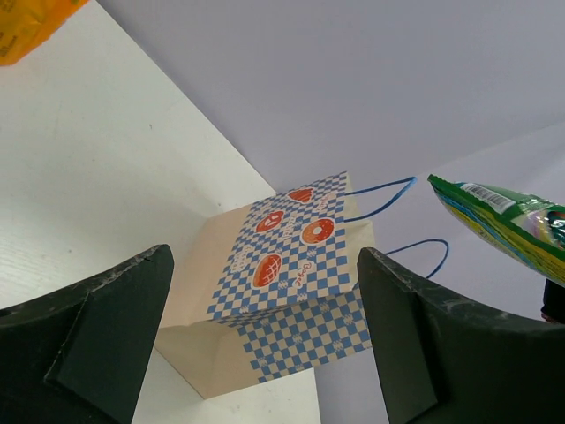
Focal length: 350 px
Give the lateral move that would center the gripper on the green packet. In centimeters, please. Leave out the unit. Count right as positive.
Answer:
18.1
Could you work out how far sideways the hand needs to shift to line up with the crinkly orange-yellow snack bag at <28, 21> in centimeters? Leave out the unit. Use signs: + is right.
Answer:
-25.5
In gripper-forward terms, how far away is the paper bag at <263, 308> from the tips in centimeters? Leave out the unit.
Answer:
7.9
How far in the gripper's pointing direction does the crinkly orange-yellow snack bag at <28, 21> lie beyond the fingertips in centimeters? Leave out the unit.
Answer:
30.1
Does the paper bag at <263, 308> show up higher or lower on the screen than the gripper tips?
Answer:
lower
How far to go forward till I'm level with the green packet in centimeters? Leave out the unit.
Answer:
7.0
